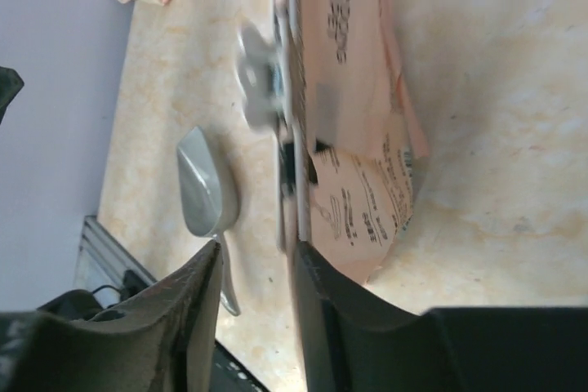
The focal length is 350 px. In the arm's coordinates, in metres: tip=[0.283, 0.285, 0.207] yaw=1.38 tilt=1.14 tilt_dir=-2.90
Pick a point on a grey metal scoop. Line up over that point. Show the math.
Grey metal scoop: at (205, 179)
Going straight down, the gripper lands at: (364, 243)
Offset right in the picture ≈ -0.258 m
Offset up in the picture ≈ 0.076 m
Picture right, in the arm's axes = (cos(yaw), sin(yaw)) = (cos(1.38), sin(1.38)) = (0.190, 0.982)
Picture up, in the arm's axes = (-sin(yaw), cos(yaw)) = (-0.982, 0.190)
Move = offset right × picture right + offset up × picture up = -0.258 × (0.190, 0.982) + 0.076 × (-0.982, 0.190) = (-0.124, -0.239) m
Target = tip + move = (0.283, 0.285) + (-0.124, -0.239) = (0.159, 0.046) m
Length of the move = √((-0.124)² + (-0.239)²) = 0.269 m
Lined up already (within 0.02 m)? 0.269 ≥ 0.02, so no
